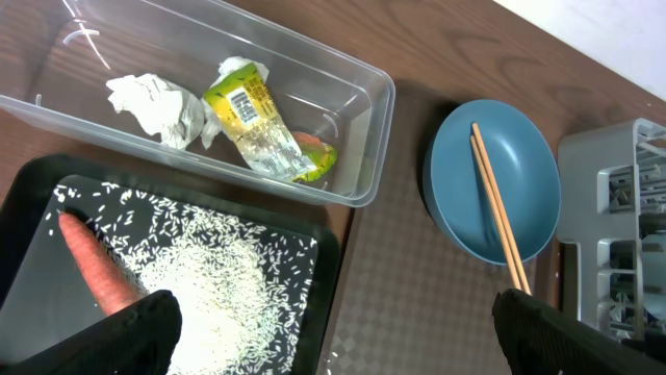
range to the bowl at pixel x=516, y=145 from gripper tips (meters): 0.449
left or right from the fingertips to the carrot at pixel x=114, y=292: left
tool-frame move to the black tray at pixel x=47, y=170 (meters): left: 0.252 / down: 0.043 / forward: 0.198
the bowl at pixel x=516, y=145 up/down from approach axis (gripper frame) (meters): down: 0.077
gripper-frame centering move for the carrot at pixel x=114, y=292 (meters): left: 0.182 / down: 0.128
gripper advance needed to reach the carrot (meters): 0.140
